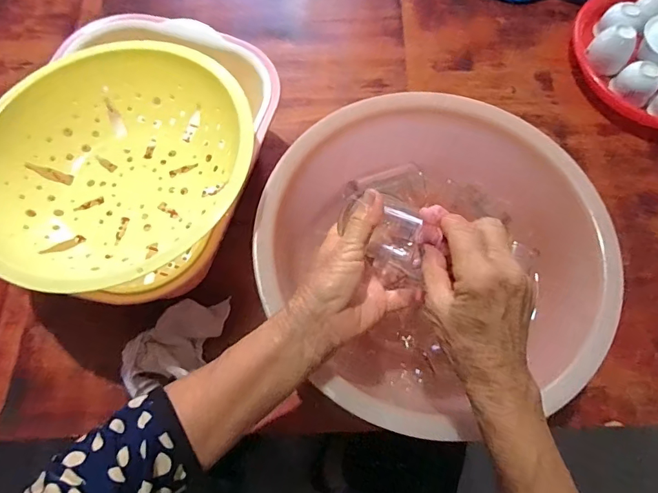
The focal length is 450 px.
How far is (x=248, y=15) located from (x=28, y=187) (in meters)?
0.395

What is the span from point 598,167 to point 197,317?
51.8cm

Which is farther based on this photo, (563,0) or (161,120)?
(563,0)

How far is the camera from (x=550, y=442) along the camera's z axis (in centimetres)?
28.2

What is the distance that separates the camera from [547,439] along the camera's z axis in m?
0.282

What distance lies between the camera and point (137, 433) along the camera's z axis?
0.297 metres

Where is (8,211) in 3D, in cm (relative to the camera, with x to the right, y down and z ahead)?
(-29.1, -3.2, 40.3)

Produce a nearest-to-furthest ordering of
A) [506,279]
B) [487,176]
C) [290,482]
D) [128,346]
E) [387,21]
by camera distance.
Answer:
[506,279] → [128,346] → [487,176] → [290,482] → [387,21]

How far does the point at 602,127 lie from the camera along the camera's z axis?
0.584 meters

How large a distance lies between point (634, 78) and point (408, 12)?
0.315m

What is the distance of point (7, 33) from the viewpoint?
0.618 meters

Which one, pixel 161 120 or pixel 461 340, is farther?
pixel 161 120

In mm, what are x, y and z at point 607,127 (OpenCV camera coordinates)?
(365, -156, 584)

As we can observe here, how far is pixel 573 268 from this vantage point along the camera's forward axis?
43.5 centimetres

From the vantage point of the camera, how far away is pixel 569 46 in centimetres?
62.4

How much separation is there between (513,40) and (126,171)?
0.552 m

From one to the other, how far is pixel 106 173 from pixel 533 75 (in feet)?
1.838

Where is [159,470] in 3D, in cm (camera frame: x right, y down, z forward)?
(-11.2, 14.7, 29.3)

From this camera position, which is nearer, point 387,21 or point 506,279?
point 506,279

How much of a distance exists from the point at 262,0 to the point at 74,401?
0.583 meters

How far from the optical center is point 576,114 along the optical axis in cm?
58.9

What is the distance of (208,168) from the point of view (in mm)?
445

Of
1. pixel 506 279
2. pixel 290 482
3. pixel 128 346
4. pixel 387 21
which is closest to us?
pixel 506 279
